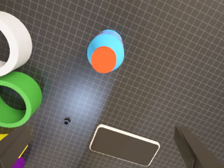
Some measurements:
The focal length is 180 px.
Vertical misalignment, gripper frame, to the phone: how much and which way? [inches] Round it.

Just 7 in down.

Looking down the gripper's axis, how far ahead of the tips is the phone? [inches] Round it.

Close to 9 in.

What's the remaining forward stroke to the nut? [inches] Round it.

9 in.

